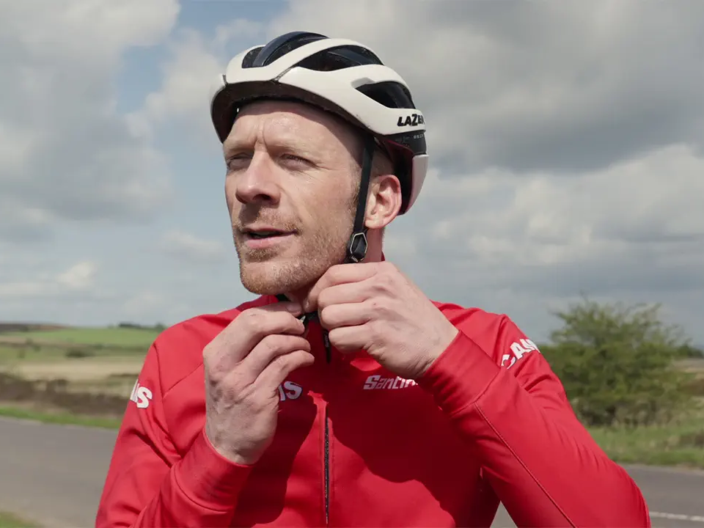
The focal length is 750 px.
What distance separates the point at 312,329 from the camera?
2.38m

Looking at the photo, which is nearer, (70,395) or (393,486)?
(393,486)

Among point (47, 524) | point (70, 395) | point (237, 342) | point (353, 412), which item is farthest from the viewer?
point (70, 395)

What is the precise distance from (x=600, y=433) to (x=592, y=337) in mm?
2653

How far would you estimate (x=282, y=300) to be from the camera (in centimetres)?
236

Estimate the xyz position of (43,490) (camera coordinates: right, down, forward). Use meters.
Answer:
(-4.81, 3.53, 11.68)

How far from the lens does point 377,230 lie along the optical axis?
99.0 inches

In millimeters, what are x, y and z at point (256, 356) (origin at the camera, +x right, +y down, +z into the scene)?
(-247, 238, 1932)

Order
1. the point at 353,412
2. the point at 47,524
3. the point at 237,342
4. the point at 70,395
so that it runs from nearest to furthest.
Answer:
the point at 237,342 → the point at 353,412 → the point at 47,524 → the point at 70,395

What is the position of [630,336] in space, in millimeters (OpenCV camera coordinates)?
(6787, 1760, 18144)

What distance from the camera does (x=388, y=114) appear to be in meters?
2.41

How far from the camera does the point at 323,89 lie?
2251 millimetres

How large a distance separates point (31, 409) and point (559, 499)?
2742 centimetres

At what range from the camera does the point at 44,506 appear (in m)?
10.5

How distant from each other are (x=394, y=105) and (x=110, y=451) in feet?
48.7

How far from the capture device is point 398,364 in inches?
76.5

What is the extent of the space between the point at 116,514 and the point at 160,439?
9.6 inches

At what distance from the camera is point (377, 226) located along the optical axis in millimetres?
2449

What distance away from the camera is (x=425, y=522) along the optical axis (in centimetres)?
225

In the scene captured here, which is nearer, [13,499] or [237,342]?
[237,342]

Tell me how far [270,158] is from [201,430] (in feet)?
2.77

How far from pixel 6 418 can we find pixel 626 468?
1809 centimetres

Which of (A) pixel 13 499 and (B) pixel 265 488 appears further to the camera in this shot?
(A) pixel 13 499
